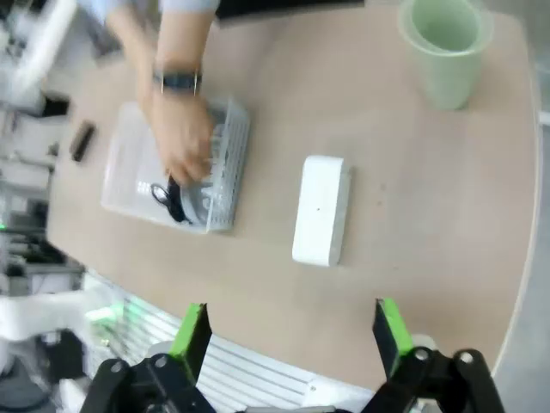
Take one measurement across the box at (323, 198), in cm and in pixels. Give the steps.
True size ≈ 13.2 cm
Edges: (315, 264), (329, 156)
Size in the image = sqrt((329 - 315)^2 + (264 - 156)^2) = 109 px
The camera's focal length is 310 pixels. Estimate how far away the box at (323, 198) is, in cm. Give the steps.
Depth = focal length * true size / size in the image = 310 * 13.2 / 109 = 37.5 cm
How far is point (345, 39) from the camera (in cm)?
43.5
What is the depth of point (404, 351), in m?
0.110
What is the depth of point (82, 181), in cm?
73.6
